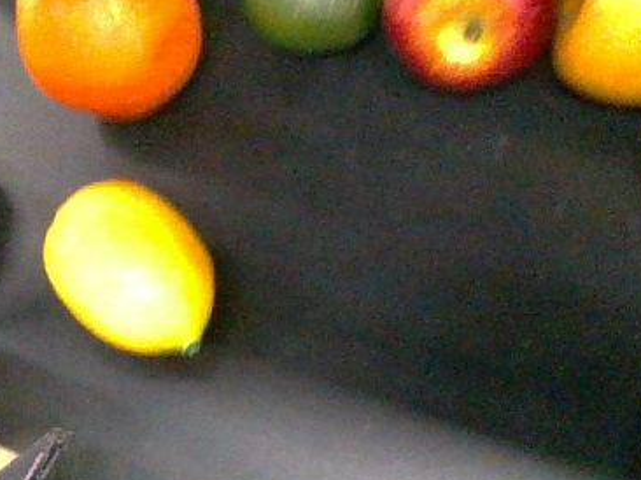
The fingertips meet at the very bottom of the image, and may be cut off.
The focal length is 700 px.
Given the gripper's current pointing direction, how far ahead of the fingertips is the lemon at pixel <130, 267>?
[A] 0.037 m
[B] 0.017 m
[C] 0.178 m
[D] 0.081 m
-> C
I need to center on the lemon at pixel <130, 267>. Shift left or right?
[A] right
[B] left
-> B
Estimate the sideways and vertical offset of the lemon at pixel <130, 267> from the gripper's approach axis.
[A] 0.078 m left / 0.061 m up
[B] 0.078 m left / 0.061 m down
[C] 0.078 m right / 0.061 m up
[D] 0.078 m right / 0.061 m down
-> B
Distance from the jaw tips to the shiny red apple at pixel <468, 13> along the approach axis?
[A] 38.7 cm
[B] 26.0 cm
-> B
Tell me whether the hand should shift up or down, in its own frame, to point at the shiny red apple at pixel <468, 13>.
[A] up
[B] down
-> A
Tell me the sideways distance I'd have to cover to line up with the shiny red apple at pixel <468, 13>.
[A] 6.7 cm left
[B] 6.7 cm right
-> B
